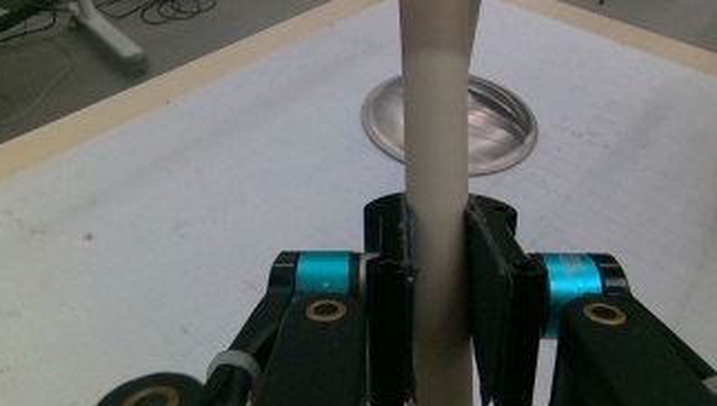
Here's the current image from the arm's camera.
### How far off is the pale handle at [440, 169] from whoever took this picture? (in m)
approximately 0.095 meters

### Does point [56, 94] or point [83, 311] sit farther from the camera?
point [56, 94]

### I need the depth offset of point [49, 331] relative to point [376, 344], please. (in m)
approximately 0.187 meters

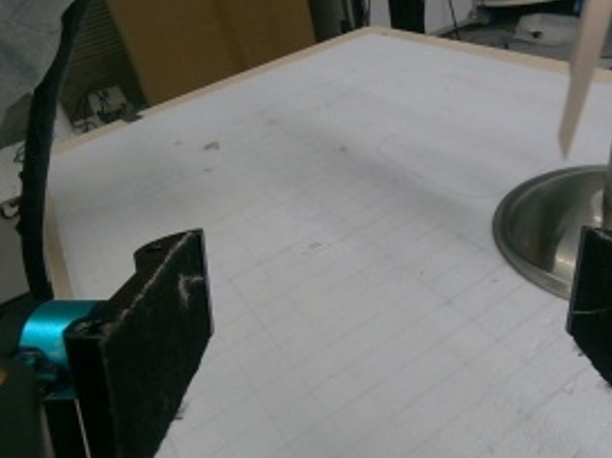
### How far off is the bare paper mat at [333, 262] from whoever took this picture? (in m)
approximately 0.335 meters

### Does point [296, 229] or point [86, 330] sit farther from the camera?
point [296, 229]

### I need the depth offset of point [308, 154] relative to point [184, 443], please. (in m)
approximately 0.236 meters

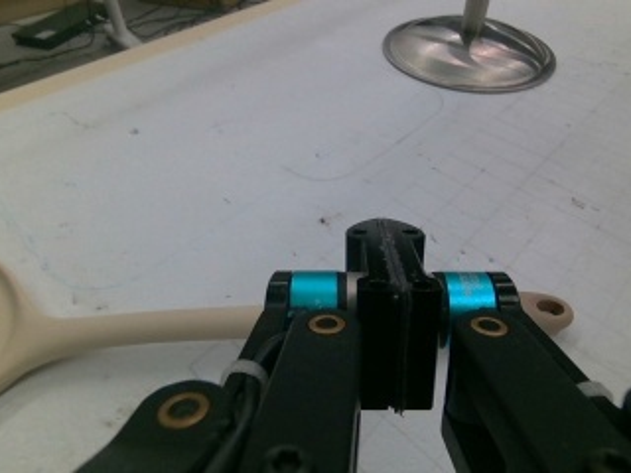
### How far off is the spatula at [119, 326] from whoever took this picture? (in m)
approximately 0.182 meters

### Does point [231, 30] or point [308, 324] sit farther from the camera?
point [231, 30]

### I need the depth offset of point [176, 164] relative to point [277, 300], please. (in m)
approximately 0.187 meters

